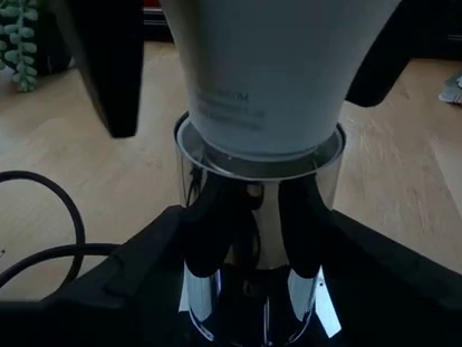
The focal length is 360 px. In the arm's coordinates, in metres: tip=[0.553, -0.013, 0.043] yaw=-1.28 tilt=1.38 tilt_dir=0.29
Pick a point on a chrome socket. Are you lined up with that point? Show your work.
Chrome socket: pixel (257, 220)
Where the gripper would land if it went straight down: (244, 313)
Offset right in the picture ≈ -0.001 m
Offset up in the picture ≈ -0.018 m, ignoring height (the point only appears above the landing spot because of the viewpoint)
Picture right, in the arm's axes = (cos(yaw), sin(yaw)) = (cos(-1.28), sin(-1.28)) = (0.287, -0.958)
Picture up, in the arm's axes = (-sin(yaw), cos(yaw)) = (0.958, 0.287)
Move = offset right × picture right + offset up × picture up = -0.001 × (0.287, -0.958) + (-0.018) × (0.958, 0.287) = (-0.018, -0.004) m
New position = tip + move = (0.553, -0.013) + (-0.018, -0.004) = (0.535, -0.017) m
Length of the move = √((-0.018)² + (-0.004)²) = 0.018 m
Lined up (within 0.02 m)? 0.018 < 0.02, so yes
